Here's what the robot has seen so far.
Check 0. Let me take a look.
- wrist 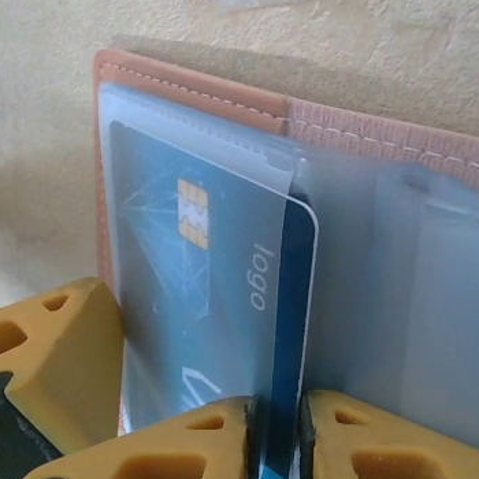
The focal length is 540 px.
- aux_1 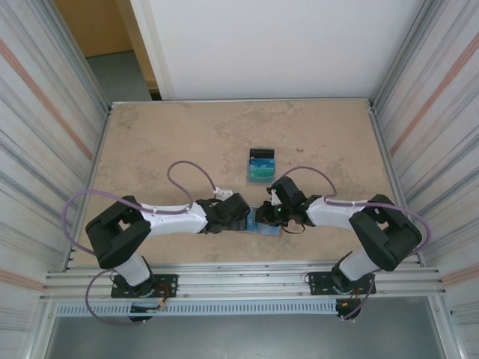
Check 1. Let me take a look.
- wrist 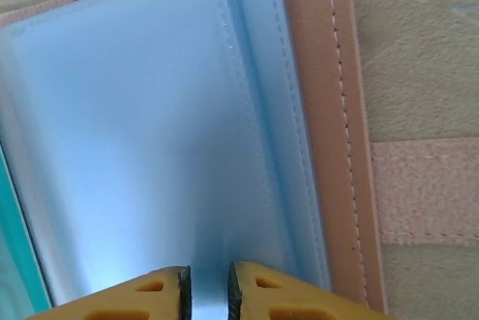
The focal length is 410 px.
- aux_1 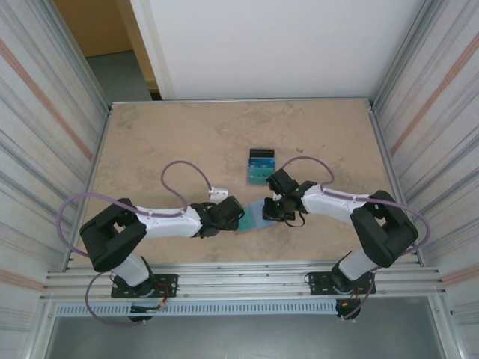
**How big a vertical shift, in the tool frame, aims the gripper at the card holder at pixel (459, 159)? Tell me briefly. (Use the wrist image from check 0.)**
Approximately 4.7 centimeters up.

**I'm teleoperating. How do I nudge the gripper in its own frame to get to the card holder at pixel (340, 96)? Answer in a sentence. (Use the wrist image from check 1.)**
You'd move 2.5 centimeters to the right, 4.4 centimeters up and 0.5 centimeters forward.

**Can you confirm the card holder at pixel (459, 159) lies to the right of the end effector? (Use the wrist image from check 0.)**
Yep.

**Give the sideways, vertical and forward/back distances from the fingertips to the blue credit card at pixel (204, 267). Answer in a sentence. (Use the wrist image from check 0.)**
Go 1.5 centimeters to the left, 1.7 centimeters up and 2.2 centimeters forward.

